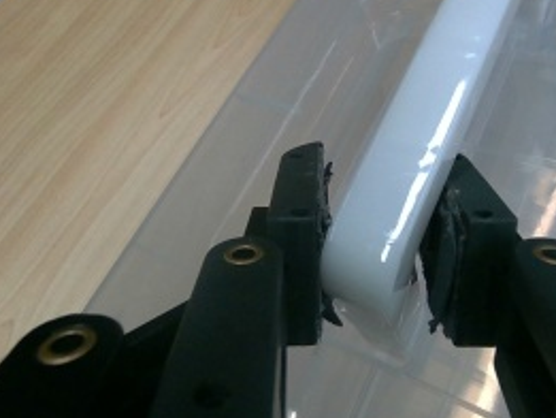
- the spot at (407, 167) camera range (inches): 3.6
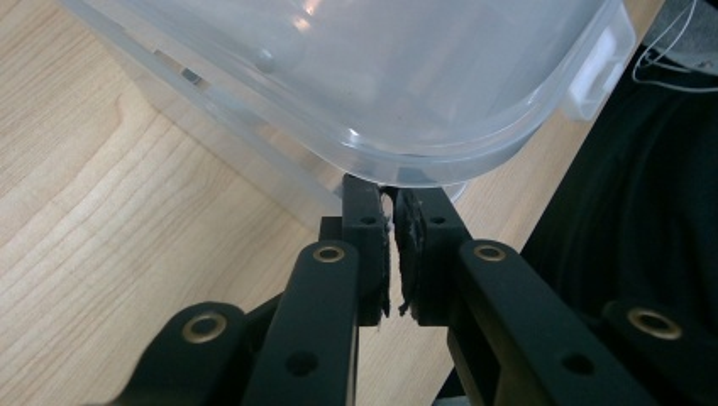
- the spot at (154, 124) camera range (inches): 8.6
